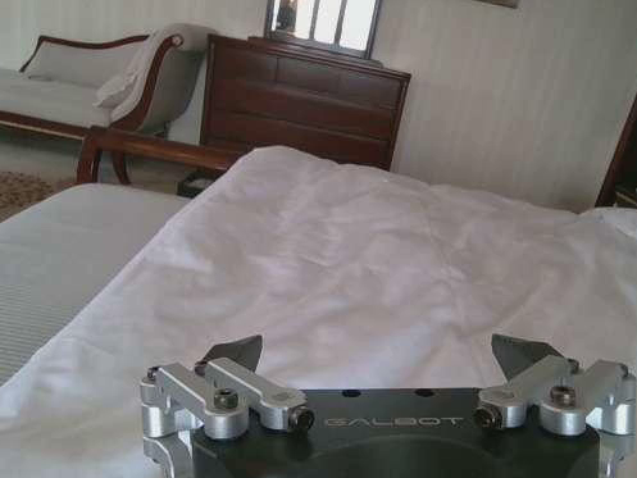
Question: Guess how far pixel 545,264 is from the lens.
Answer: 101.5 centimetres

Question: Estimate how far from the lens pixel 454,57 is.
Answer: 324.6 centimetres

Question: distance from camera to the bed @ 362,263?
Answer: 86.3 centimetres

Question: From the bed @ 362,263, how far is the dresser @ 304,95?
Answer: 223.9 centimetres

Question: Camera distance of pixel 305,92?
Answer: 291.4 centimetres

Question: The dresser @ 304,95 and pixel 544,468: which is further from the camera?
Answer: the dresser @ 304,95

